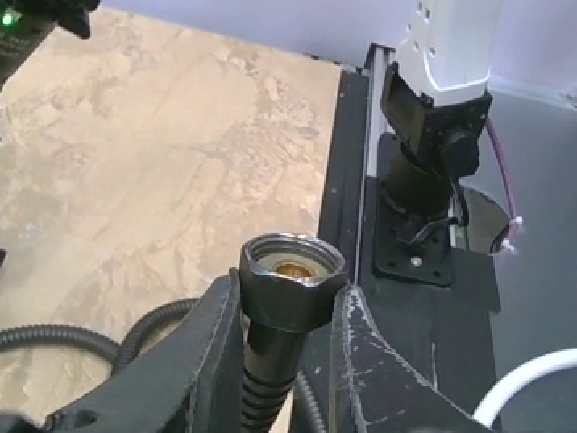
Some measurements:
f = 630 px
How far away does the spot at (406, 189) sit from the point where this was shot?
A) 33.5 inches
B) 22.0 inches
B
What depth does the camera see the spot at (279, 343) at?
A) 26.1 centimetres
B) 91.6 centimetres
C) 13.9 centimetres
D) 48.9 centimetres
C
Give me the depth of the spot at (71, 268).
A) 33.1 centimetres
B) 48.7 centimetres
B
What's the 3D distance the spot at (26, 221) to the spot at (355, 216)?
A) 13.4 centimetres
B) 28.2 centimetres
B
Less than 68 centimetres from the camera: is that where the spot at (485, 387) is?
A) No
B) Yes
B
